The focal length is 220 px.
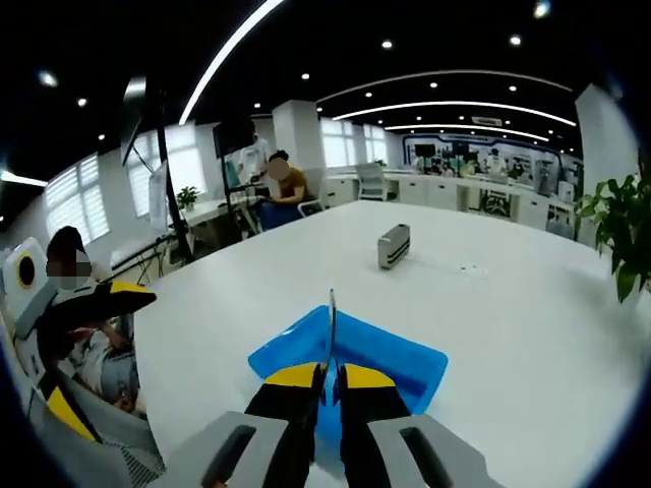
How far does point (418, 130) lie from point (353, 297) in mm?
6846

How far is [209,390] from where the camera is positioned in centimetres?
20.4

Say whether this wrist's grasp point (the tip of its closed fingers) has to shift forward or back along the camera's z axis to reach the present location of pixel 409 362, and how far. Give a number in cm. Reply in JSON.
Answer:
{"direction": "forward", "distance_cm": 7.1}

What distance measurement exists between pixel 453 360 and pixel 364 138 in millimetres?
6668

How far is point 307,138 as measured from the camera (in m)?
3.60

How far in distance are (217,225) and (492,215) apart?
185.48 inches

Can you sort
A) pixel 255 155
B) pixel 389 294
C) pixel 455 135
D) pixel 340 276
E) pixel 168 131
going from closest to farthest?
pixel 389 294
pixel 340 276
pixel 255 155
pixel 168 131
pixel 455 135

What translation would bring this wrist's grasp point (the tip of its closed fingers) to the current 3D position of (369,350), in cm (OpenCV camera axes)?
(4.4, 4.1, 10.5)

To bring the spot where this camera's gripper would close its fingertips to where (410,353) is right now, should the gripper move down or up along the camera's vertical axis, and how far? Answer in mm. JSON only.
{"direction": "down", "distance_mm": 32}

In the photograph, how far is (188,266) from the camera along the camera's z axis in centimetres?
57.6

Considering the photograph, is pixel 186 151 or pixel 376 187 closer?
pixel 376 187

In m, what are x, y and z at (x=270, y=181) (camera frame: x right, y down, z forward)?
(-0.674, -0.923, 2.315)

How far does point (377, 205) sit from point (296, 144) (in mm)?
3175

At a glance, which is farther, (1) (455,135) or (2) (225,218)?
(1) (455,135)

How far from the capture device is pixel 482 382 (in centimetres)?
17.1

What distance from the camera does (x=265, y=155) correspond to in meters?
2.40

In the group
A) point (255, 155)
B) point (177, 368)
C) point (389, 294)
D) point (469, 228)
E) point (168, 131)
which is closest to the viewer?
point (177, 368)

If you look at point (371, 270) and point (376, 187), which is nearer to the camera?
point (371, 270)

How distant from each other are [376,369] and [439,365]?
79 mm

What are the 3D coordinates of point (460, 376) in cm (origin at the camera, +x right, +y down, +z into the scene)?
(15.4, 13.5, 19.0)

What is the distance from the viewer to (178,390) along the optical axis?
195 millimetres

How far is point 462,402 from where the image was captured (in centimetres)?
16.0

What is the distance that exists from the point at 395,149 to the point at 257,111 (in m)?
4.19

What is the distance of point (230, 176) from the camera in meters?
1.61

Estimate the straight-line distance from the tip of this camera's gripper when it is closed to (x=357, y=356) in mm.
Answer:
132

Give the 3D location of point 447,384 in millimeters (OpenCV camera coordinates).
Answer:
(134, 139, 186)

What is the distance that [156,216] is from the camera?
60.9cm
